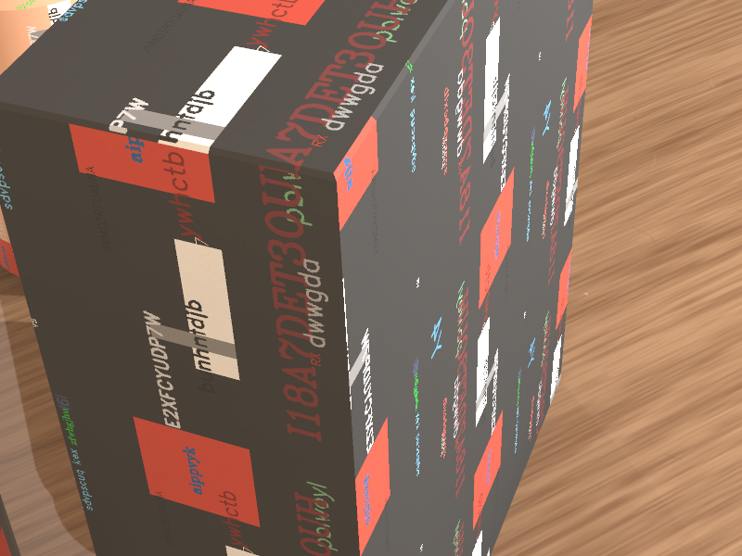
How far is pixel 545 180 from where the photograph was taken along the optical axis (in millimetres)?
351

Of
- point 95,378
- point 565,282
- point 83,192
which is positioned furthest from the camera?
point 565,282

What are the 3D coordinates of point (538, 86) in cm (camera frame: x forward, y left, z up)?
(31.7, -3.9, 4.4)

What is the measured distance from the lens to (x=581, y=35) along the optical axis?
35.2 centimetres

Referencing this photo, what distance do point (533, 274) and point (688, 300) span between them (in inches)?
5.22

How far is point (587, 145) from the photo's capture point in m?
0.547

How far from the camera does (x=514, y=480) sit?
1.346 feet

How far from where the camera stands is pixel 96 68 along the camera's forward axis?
22.4cm

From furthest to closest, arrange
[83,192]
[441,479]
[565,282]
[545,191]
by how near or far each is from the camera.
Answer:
[565,282]
[545,191]
[441,479]
[83,192]

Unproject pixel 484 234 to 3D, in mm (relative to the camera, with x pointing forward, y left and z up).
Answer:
(300, -25, 9)

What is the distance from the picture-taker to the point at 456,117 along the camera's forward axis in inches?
10.07

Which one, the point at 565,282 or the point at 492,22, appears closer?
the point at 492,22

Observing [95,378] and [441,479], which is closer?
[95,378]

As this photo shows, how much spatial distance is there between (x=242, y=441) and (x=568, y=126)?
15.3 cm

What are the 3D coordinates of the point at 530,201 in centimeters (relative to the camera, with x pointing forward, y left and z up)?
(33.8, -3.9, 1.9)

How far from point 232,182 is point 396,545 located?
0.356 ft

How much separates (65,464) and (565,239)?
0.561 feet

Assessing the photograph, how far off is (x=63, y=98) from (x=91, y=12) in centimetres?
2.6

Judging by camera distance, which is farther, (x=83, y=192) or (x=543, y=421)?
(x=543, y=421)

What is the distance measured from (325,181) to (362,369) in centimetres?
4.5

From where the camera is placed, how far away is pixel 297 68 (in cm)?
22.2

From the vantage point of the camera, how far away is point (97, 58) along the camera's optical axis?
226 millimetres

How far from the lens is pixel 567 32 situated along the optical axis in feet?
1.099
